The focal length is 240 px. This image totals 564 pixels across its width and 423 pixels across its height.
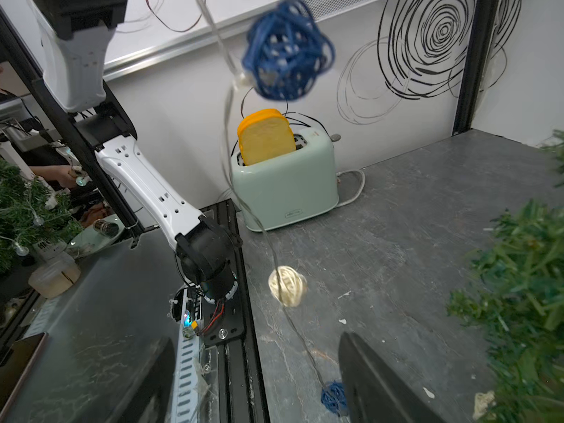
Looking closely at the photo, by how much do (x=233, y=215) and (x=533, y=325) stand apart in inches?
21.85

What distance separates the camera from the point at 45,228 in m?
0.470

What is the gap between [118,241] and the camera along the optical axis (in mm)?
663

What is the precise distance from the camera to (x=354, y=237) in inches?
19.72

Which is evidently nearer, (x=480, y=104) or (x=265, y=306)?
(x=265, y=306)

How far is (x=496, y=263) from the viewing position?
0.556 ft

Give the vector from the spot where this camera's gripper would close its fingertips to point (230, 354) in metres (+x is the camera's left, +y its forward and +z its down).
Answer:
(0.072, 0.268, 0.157)

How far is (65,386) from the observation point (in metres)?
0.362

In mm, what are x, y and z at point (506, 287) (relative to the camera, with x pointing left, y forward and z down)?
(-135, 161, 43)

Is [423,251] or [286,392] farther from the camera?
[423,251]

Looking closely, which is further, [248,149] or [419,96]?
[419,96]

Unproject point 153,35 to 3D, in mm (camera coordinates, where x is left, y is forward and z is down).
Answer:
(276, 476, -351)

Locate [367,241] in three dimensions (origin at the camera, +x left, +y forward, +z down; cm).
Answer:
(-16.5, 48.6, 5.5)

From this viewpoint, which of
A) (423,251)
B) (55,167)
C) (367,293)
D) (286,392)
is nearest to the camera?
(286,392)

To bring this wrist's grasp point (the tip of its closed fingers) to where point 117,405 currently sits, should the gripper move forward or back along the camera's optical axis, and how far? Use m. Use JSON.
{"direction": "back", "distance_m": 0.038}

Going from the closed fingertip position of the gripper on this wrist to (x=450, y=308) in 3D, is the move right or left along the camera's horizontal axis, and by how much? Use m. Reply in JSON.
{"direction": "right", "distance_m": 0.154}

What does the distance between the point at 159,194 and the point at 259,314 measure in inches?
9.91

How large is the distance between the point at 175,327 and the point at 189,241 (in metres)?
0.180

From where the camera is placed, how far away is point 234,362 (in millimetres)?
352

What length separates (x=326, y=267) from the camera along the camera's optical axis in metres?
0.457

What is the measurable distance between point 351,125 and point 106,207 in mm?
875

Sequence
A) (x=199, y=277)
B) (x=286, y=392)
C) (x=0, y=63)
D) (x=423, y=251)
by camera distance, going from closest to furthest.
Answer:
(x=286, y=392)
(x=199, y=277)
(x=423, y=251)
(x=0, y=63)

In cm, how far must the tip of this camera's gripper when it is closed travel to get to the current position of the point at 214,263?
27.8

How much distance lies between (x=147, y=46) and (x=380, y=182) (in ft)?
2.015

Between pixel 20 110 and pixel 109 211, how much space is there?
0.347 meters

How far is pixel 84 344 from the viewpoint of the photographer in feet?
1.373

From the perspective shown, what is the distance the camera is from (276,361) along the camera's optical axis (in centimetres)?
34.7
